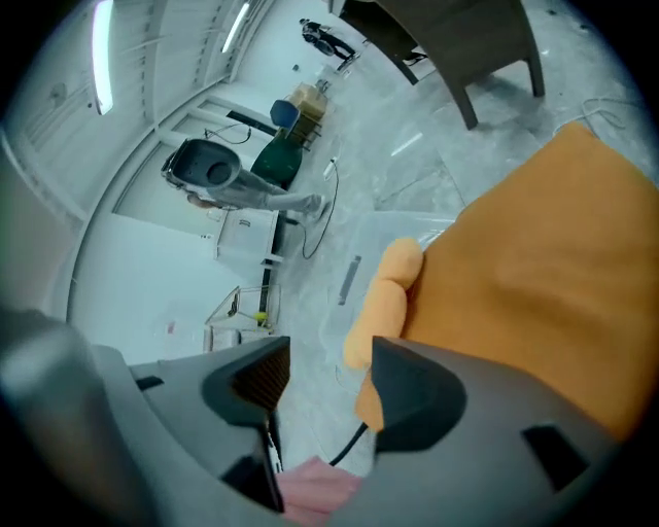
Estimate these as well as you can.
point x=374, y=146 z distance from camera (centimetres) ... 87
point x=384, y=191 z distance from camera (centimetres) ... 74
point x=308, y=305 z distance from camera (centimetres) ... 111
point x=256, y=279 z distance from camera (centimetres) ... 195
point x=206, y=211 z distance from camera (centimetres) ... 173
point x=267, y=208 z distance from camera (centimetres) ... 113
